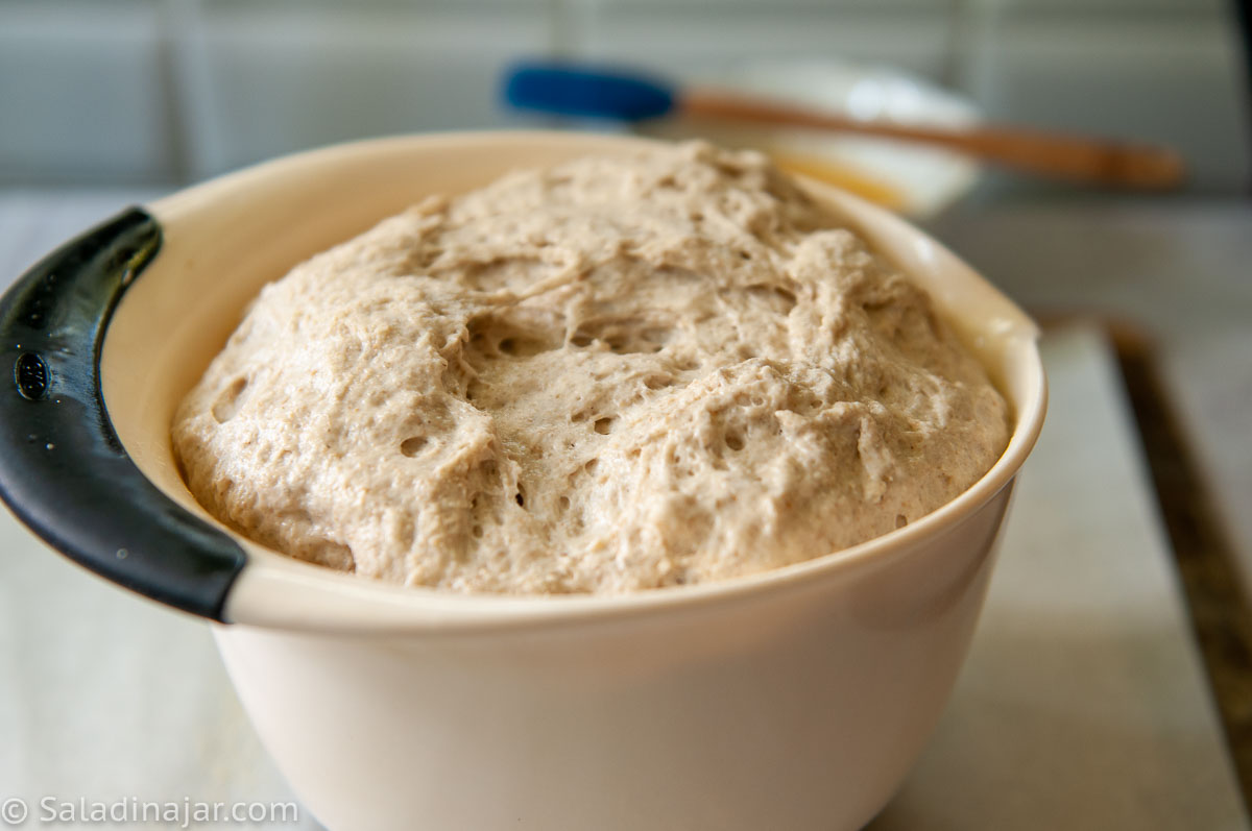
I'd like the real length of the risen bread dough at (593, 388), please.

Roughly 19.2 cm.

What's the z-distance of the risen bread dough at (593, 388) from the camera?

Roughly 40.4 cm.

